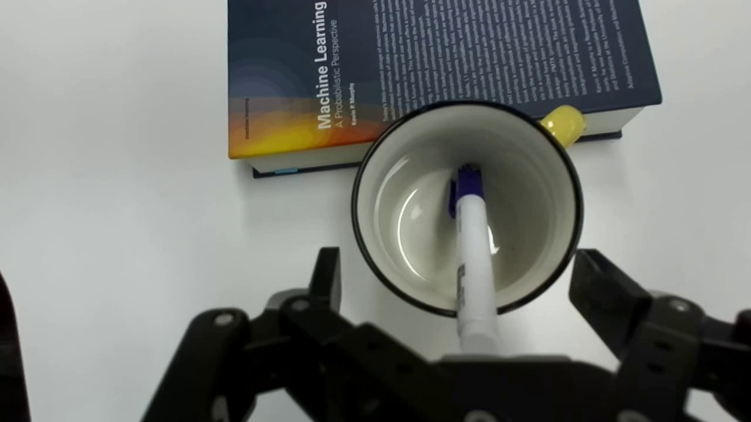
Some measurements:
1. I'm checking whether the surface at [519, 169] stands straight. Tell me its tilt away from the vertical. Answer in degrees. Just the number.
20
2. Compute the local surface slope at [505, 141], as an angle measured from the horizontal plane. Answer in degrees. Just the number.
71
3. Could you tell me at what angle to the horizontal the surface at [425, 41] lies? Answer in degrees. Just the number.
1
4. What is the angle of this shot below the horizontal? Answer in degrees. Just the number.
76
